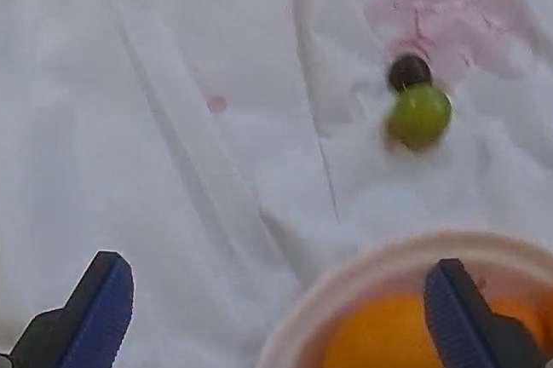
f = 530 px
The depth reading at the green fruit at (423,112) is 259mm.
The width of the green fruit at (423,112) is 29mm.
